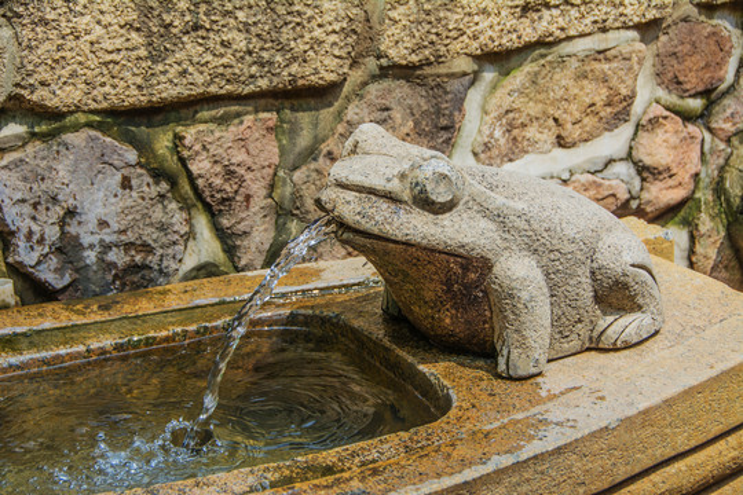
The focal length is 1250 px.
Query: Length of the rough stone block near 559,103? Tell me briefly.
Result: Probably 0.9 feet.
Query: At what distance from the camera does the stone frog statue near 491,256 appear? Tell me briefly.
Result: Approximately 4.0 feet.
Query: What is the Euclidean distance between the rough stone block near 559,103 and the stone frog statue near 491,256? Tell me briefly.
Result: Around 1.8 feet.
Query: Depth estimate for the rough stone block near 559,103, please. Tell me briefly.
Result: Looks like 5.6 feet.
